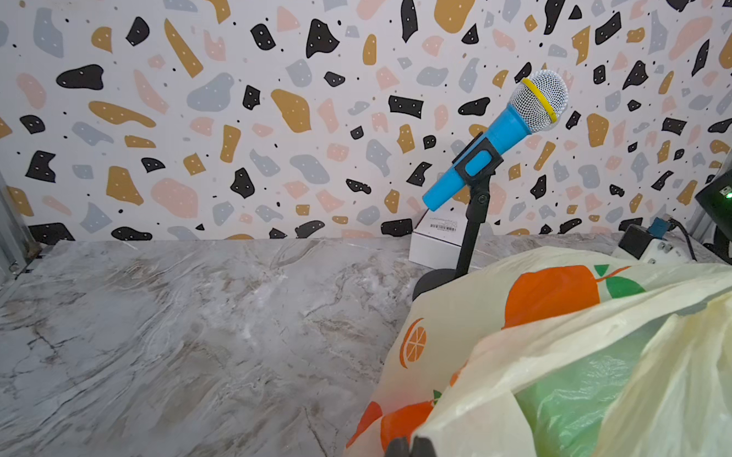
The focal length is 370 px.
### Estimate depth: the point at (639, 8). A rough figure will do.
51 centimeters

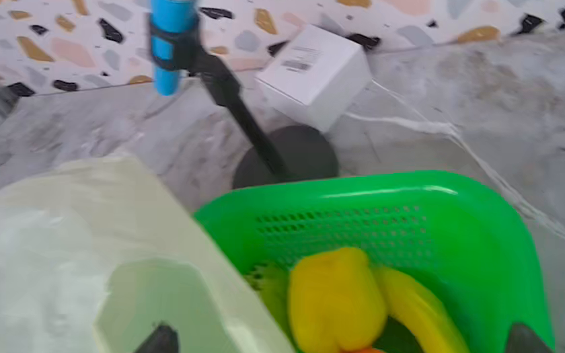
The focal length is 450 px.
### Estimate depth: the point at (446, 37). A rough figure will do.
50 centimeters

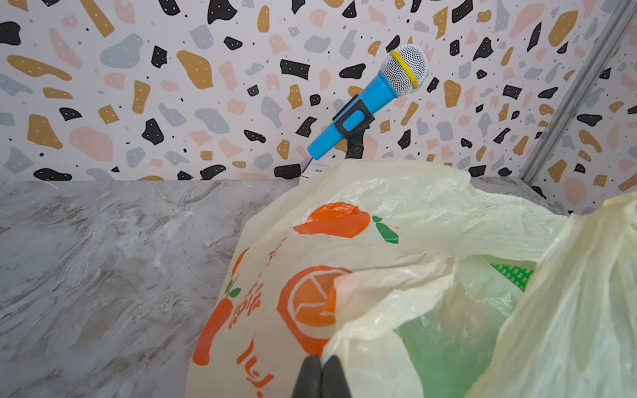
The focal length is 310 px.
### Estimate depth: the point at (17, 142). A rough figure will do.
48 centimeters

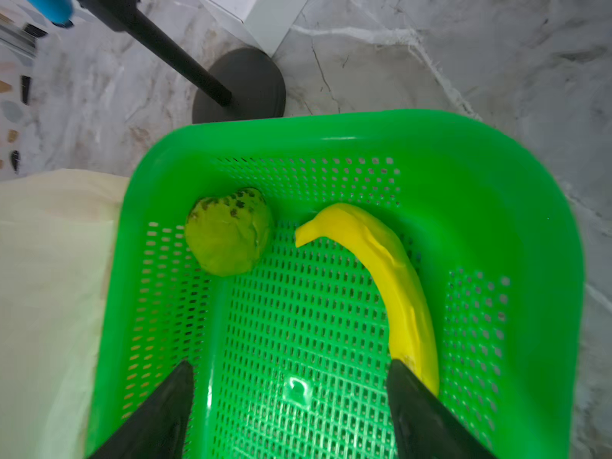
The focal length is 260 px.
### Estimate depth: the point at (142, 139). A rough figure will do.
34 centimeters

